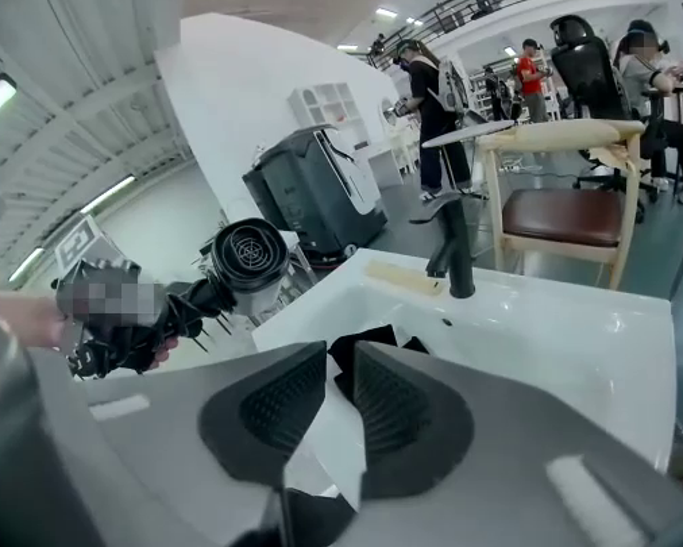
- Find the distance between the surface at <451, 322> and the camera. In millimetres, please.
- 341 mm
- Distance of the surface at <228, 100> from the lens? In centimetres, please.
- 178.5 cm
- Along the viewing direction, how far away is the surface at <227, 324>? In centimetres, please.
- 235.4 cm
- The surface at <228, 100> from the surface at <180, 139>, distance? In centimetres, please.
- 177.6 cm
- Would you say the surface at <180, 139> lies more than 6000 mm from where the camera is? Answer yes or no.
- no
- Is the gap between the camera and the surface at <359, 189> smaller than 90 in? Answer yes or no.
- yes
